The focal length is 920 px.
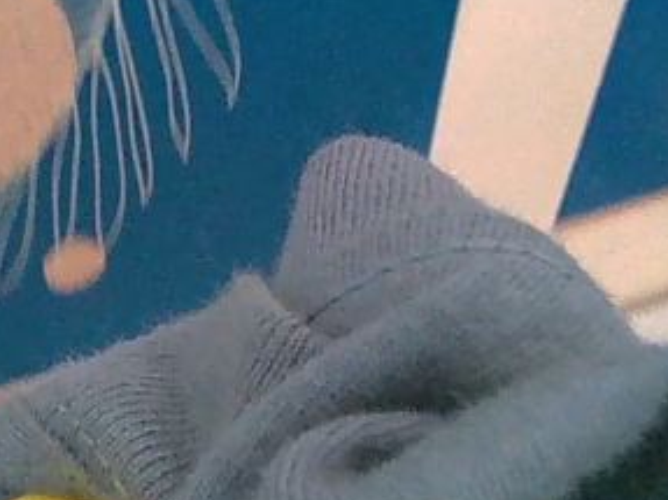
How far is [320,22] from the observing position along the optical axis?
1.534 ft

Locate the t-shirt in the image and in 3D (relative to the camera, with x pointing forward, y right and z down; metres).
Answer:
[429, 370], at (0.075, 0.007, 0.009)

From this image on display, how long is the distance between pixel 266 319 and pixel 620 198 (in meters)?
0.668

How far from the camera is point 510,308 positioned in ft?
0.249

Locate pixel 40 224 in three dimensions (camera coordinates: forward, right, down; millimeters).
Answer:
(467, -154, -13)

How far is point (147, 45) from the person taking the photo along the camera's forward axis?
0.425 metres

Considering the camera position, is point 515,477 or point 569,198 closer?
point 515,477

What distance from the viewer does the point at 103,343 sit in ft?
1.806

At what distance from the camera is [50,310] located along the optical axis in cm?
51.1

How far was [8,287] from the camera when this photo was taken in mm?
484

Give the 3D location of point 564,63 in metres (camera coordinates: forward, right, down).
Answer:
(0.582, 0.140, -0.116)

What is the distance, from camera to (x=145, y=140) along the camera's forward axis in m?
0.464

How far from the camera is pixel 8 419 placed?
80 millimetres

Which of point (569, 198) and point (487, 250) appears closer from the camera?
point (487, 250)

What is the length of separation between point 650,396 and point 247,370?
31 mm

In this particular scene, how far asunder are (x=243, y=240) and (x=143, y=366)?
47.0 centimetres

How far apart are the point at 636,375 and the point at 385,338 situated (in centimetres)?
1.8

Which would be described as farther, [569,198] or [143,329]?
[569,198]
